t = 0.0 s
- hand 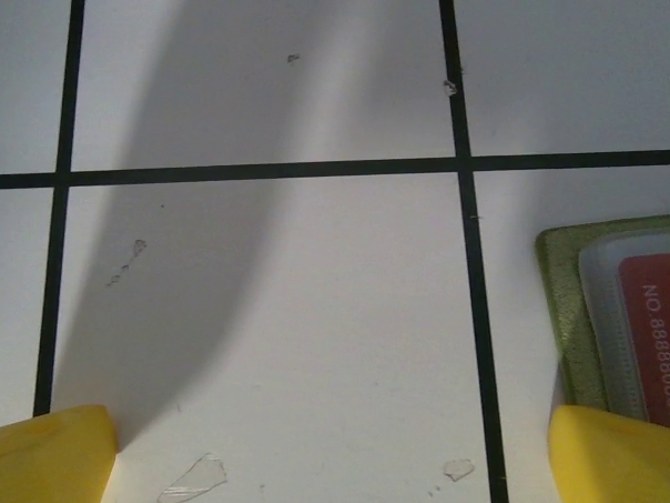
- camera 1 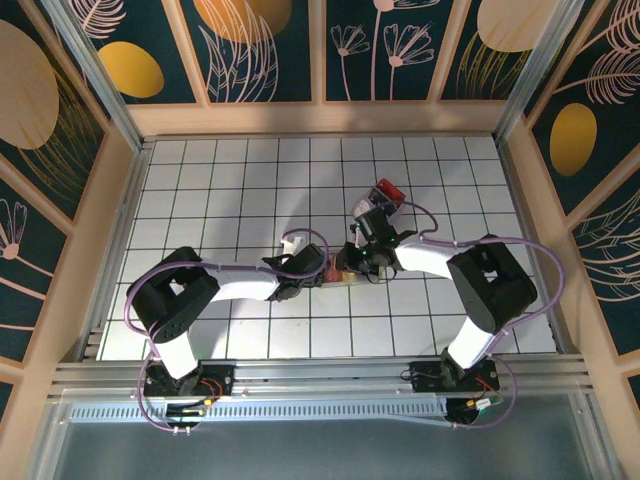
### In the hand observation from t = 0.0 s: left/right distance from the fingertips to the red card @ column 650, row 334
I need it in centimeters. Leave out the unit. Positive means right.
+6.8

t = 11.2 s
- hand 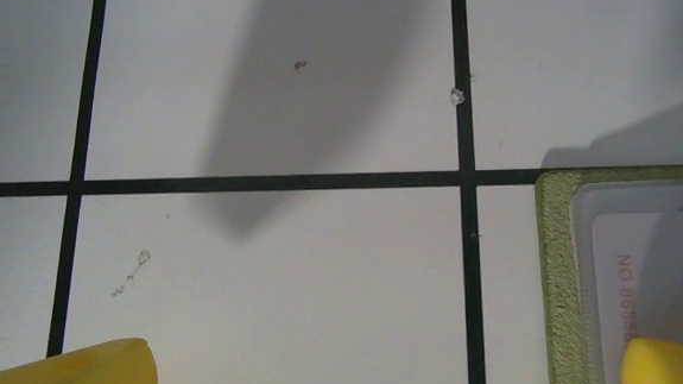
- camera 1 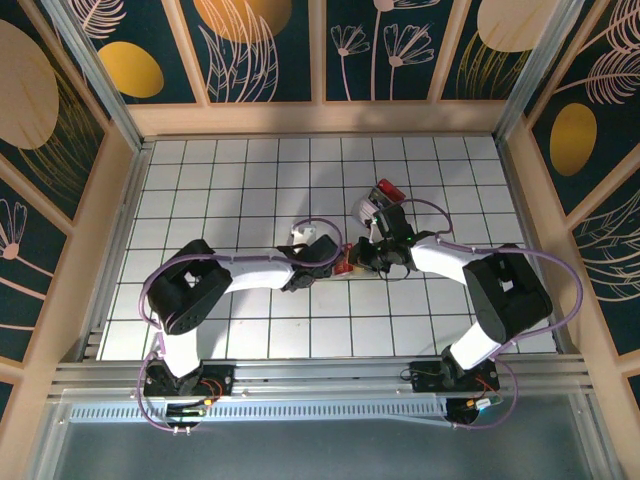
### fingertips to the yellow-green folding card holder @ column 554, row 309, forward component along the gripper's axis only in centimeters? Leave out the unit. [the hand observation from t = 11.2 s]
1.3

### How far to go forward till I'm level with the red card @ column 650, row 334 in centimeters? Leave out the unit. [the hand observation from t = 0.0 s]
0.8

